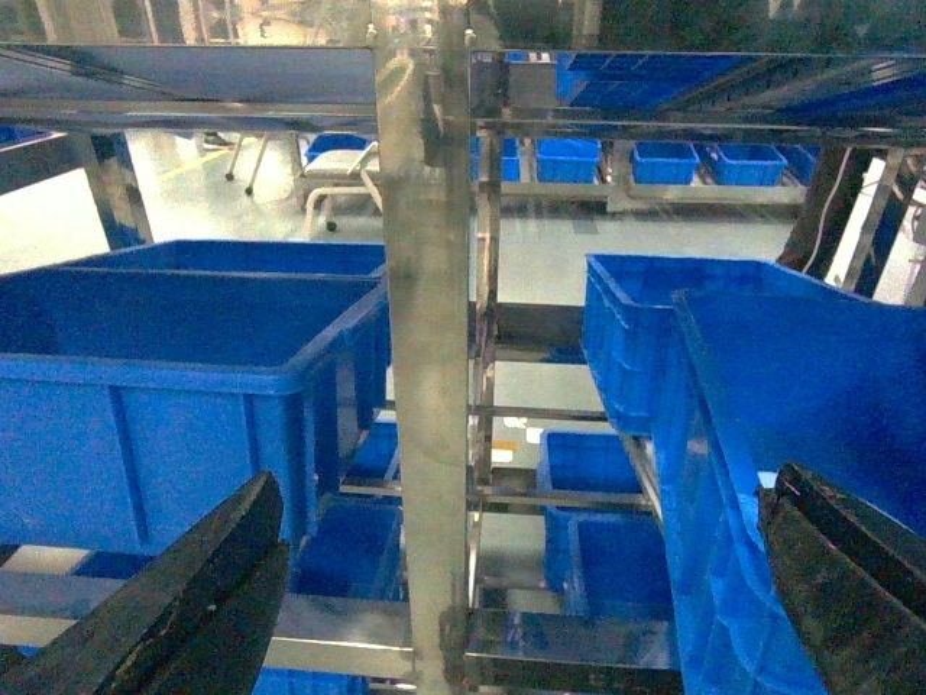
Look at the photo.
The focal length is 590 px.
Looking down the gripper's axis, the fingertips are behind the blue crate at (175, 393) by 26.8cm.
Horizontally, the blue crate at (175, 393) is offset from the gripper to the left.
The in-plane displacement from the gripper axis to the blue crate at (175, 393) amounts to 21.8cm to the left and 15.8cm down.
